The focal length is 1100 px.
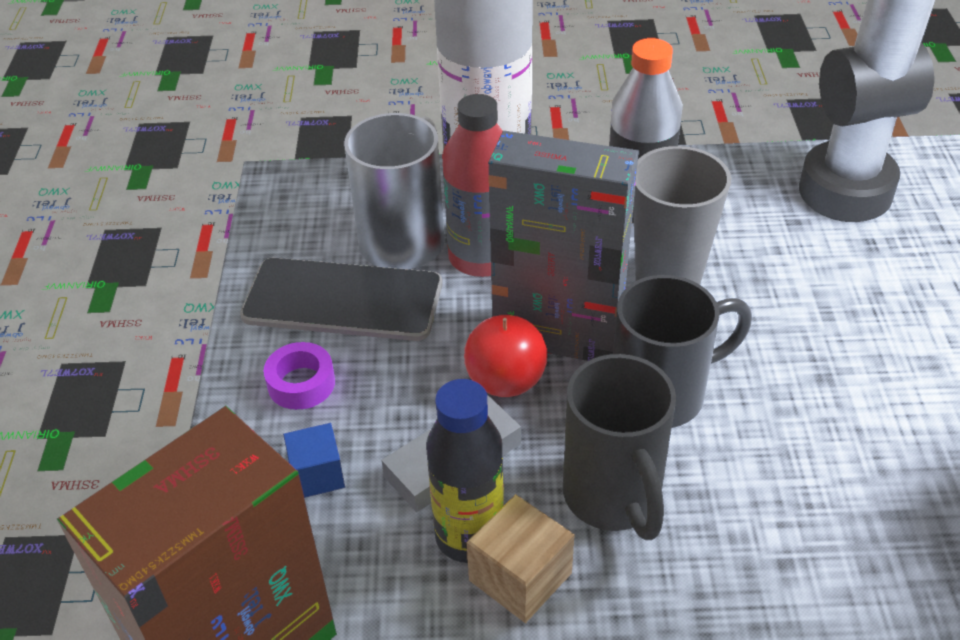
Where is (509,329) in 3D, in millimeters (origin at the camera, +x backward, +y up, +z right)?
(-783, -7, 21)

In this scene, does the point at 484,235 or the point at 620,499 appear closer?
the point at 620,499

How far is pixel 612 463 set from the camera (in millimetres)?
677

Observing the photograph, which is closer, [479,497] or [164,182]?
[479,497]

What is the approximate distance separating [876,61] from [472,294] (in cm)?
36.0

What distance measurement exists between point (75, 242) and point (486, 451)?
6.356ft

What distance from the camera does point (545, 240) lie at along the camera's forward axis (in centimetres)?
76.0

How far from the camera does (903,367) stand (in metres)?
0.822

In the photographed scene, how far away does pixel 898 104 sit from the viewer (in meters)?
0.863

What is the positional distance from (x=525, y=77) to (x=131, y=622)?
52.1 centimetres

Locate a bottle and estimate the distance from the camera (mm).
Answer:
[463, 466], 644 mm

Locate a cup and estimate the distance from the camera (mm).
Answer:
[677, 226], 801 mm

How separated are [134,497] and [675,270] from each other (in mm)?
449

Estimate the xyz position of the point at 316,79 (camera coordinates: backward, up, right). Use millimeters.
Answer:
(-2773, 606, -412)

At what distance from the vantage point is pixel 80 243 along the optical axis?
92.74 inches

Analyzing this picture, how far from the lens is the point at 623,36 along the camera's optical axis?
2.876 m

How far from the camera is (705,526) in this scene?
72.9cm

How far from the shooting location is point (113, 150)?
2.585 m
